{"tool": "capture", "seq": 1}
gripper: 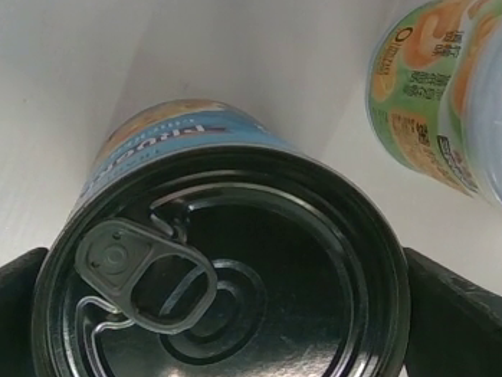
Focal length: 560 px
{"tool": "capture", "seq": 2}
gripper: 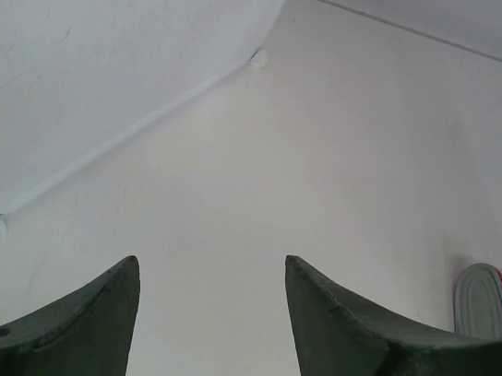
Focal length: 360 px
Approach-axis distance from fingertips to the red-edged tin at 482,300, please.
4.5 in
